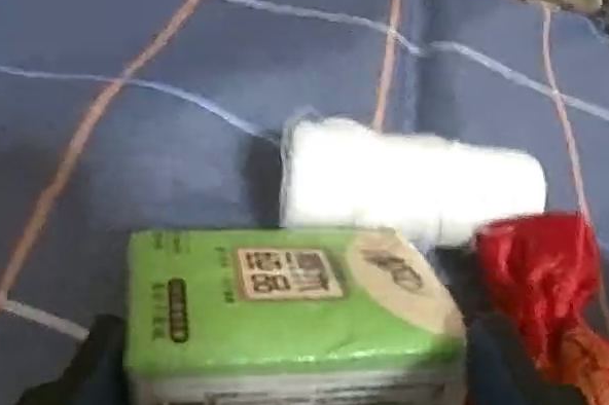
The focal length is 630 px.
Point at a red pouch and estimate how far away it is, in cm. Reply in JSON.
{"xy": [539, 262], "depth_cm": 16.0}
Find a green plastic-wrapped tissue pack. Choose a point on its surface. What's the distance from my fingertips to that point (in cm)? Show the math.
Where the fingertips would meet: at (301, 328), depth ≈ 13.1 cm
Green plastic-wrapped tissue pack: at (299, 332), depth ≈ 11.3 cm
Forward = object depth - fingertip depth = 11.3 - 13.1 = -1.8 cm
Right of the fingertips ≈ 0.0 cm
Down from the fingertips ≈ -0.4 cm
Total distance = √(forward² + right² + down²) = √((-1.8)² + 0.0² + (-0.4)²) = 1.8 cm
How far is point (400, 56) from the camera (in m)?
0.27
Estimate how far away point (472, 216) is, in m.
0.17
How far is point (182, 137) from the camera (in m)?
0.20
